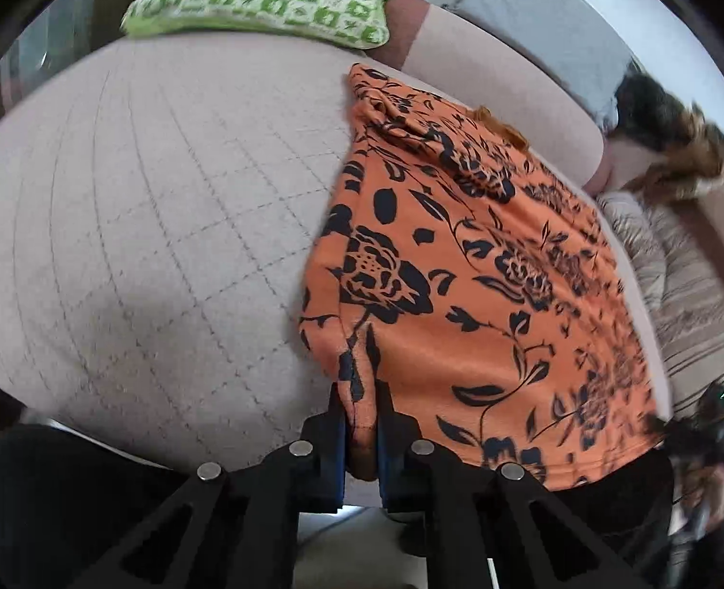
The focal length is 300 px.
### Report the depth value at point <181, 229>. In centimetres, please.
13 cm

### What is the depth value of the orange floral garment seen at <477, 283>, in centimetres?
18 cm

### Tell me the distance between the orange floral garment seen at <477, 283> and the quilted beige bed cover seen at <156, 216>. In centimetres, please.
20 cm

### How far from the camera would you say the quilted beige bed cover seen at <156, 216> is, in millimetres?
131 mm

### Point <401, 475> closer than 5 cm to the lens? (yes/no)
no

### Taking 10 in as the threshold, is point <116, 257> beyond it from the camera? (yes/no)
no

